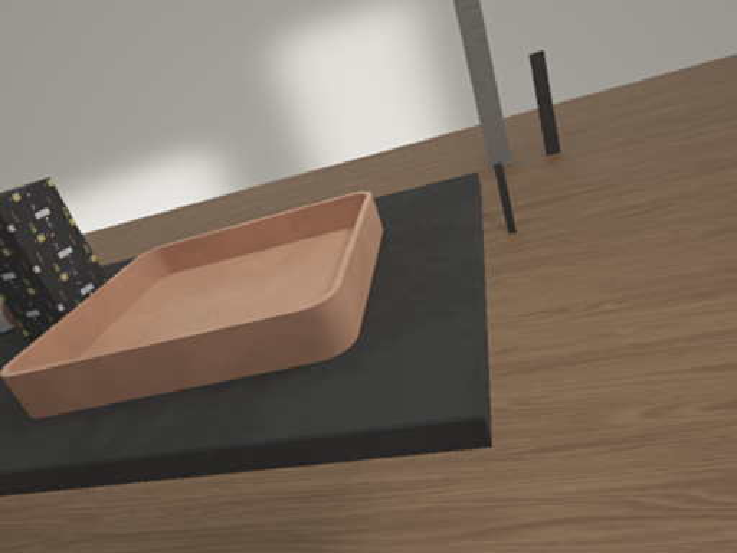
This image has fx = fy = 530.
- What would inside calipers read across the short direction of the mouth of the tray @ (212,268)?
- ~32.1 centimeters
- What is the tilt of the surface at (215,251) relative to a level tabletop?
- ~90 degrees
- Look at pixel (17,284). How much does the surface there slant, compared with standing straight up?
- ~0 degrees
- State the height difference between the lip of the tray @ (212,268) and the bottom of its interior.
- ~4.6 centimeters
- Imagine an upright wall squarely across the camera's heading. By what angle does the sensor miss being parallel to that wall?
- ~23 degrees
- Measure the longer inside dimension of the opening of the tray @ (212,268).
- ~36.1 centimeters
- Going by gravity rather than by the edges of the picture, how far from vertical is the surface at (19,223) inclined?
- ~0 degrees
